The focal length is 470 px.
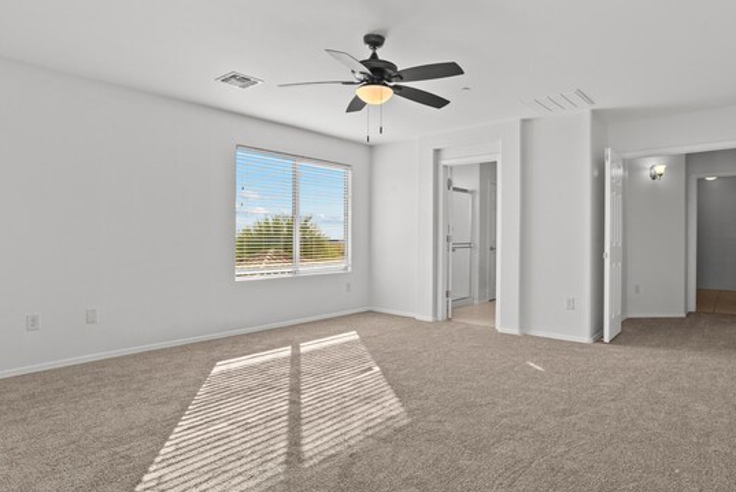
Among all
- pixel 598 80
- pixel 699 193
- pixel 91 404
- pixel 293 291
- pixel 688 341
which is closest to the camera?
pixel 91 404

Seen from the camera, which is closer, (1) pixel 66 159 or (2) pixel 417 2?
(2) pixel 417 2

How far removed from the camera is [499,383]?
3.57 metres

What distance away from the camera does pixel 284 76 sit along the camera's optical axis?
4.01 metres

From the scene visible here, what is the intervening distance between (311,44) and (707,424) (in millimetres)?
3518

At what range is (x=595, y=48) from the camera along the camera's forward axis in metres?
3.30

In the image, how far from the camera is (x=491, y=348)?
4.67 meters

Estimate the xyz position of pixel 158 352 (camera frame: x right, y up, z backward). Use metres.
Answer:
(-1.96, -1.00, -4.59)

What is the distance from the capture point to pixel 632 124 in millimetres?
5318

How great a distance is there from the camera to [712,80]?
386cm

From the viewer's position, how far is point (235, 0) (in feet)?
9.10

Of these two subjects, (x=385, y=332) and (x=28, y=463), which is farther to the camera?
(x=385, y=332)

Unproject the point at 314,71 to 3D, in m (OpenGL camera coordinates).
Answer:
(-0.44, 1.44, -3.89)

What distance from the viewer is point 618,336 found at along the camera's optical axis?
5239 mm

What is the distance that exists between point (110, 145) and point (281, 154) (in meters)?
1.93

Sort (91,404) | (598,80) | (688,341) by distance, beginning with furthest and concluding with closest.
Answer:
(688,341) → (598,80) → (91,404)

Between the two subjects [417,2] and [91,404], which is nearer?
[417,2]

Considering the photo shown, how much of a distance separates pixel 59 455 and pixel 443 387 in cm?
233

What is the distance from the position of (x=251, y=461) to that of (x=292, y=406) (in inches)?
29.7

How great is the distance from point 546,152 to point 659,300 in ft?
9.71

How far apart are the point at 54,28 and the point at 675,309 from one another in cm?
740

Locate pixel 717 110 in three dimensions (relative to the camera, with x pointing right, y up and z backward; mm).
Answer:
(3640, 1412, -4695)

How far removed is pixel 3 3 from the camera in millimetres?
2894
